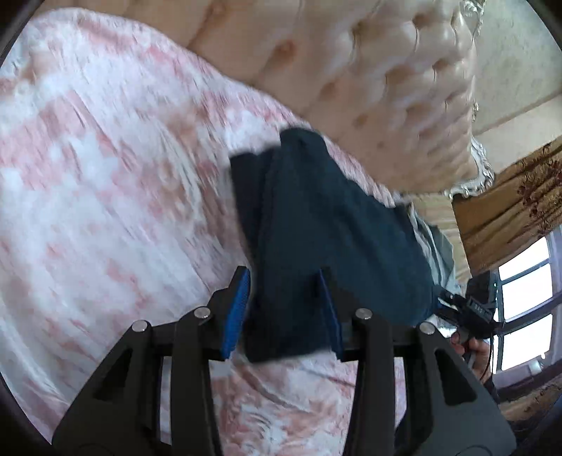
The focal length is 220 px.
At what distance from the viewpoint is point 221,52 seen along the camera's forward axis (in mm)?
275

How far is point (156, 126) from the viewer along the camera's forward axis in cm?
15.2

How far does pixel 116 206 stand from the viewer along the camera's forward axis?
11.0 cm

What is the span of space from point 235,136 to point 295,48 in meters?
0.23

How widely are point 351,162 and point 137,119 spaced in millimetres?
496

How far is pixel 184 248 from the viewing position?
138mm

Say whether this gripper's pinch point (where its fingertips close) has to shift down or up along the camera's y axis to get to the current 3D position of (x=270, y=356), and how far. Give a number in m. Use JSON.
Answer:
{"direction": "down", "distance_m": 0.056}

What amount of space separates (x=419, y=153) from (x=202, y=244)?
0.70 metres

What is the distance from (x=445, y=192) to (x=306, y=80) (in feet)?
2.97

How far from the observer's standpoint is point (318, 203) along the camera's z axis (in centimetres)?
18.7

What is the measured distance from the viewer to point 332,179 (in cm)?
20.5

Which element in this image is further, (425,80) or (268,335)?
(425,80)

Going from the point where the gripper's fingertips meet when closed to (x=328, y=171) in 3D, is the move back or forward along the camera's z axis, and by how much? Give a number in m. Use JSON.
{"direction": "forward", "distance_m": 0.078}

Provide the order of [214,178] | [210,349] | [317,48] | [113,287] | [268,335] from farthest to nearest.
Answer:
[317,48] > [214,178] > [268,335] > [113,287] > [210,349]

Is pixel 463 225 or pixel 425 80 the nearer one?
pixel 425 80

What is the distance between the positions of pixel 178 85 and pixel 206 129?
0.07 metres

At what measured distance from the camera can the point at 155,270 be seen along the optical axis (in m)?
0.12

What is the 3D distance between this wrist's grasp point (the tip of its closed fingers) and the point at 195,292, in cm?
5.9

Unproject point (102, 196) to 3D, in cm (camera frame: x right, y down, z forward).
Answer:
(-11.7, -1.6, 10.3)

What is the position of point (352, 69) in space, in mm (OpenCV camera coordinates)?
(136, -294, 329)

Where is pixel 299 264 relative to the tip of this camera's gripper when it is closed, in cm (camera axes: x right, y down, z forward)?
(1.2, -0.4, 2.1)

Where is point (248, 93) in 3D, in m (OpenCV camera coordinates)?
(-0.054, -0.201, 0.295)

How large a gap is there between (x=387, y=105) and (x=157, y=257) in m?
0.53

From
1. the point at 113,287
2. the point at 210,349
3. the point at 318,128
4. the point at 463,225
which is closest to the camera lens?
the point at 210,349

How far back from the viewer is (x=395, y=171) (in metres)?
0.64

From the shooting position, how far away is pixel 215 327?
0.07 m

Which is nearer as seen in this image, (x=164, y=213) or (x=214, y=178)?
(x=164, y=213)
